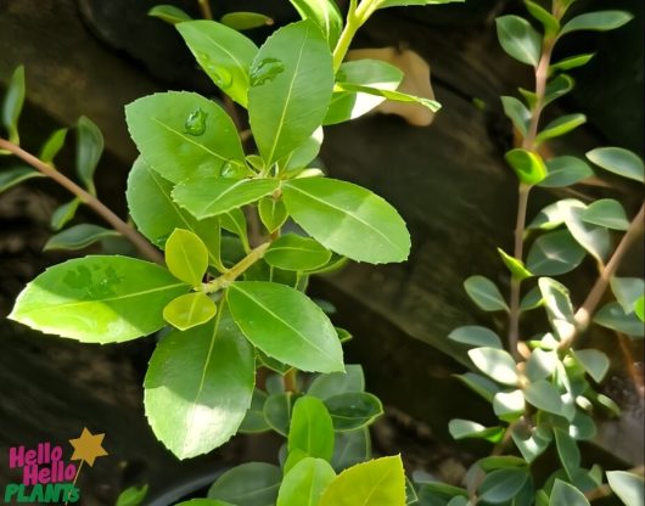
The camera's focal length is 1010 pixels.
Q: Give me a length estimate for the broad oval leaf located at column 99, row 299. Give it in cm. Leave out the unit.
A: 5
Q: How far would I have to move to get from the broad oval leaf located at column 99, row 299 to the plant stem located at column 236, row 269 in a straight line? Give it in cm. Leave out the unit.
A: 5
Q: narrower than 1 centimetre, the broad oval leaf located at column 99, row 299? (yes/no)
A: No.
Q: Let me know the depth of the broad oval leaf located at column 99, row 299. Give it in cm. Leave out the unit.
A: 29
